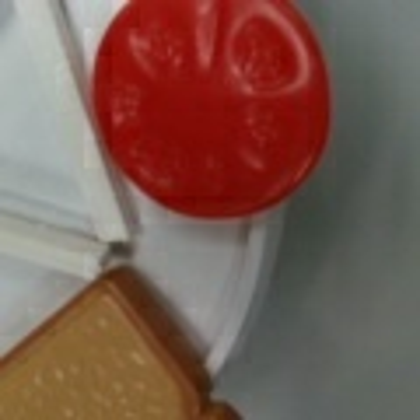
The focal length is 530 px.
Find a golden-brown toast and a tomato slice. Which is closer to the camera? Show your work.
Golden-brown toast: at (113, 355), depth ≈ 17.1 cm
Tomato slice: at (211, 110), depth ≈ 14.3 cm
Comparison: 14.3 < 17.1
Closer: tomato slice
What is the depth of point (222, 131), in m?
0.144
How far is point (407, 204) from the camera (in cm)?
24.7
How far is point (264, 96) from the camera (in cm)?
13.6
